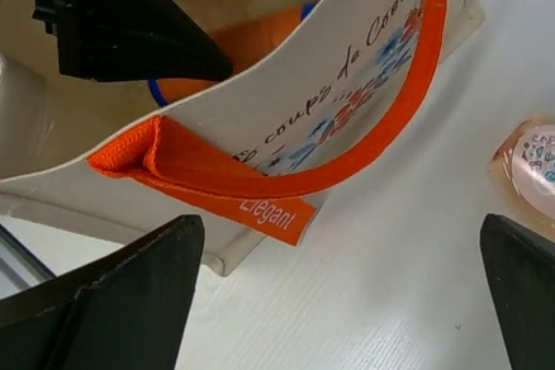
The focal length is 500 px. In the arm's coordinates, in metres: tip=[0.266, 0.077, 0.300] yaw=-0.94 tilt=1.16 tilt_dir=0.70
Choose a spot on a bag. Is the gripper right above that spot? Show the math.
Bag: at (278, 133)
Going straight down, the gripper lands at: (402, 278)
Error right in the picture: about -0.056 m
Error up in the picture: about 0.072 m
Picture right, in the arm's axes = (cos(yaw), sin(yaw)) = (cos(-0.94), sin(-0.94)) = (0.590, -0.808)
Picture up, in the arm's axes = (-sin(yaw), cos(yaw)) = (0.808, 0.590)
Move = error right * picture right + error up * picture up = -0.056 * (0.590, -0.808) + 0.072 * (0.808, 0.590) = (0.025, 0.088) m
Target = tip + move = (0.266, 0.077) + (0.025, 0.088) = (0.291, 0.165) m
Distance to move = sqrt(0.025^2 + 0.088^2) = 0.091 m
Lined up (within 0.02 m)? 0.091 >= 0.02, so no
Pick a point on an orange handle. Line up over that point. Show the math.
Orange handle: at (195, 175)
Going straight down, the gripper lands at: (402, 278)
Error right in the picture: about -0.083 m
Error up in the picture: about 0.039 m
Picture right, in the arm's axes = (cos(yaw), sin(yaw)) = (cos(-0.94), sin(-0.94)) = (0.590, -0.808)
Picture up, in the arm's axes = (-sin(yaw), cos(yaw)) = (0.808, 0.590)
Move = error right * picture right + error up * picture up = -0.083 * (0.590, -0.808) + 0.039 * (0.808, 0.590) = (-0.017, 0.090) m
Target = tip + move = (0.266, 0.077) + (-0.017, 0.090) = (0.249, 0.167) m
Distance to move = sqrt((-0.017)^2 + 0.090^2) = 0.092 m
Lined up already (within 0.02 m)? 0.092 >= 0.02, so no
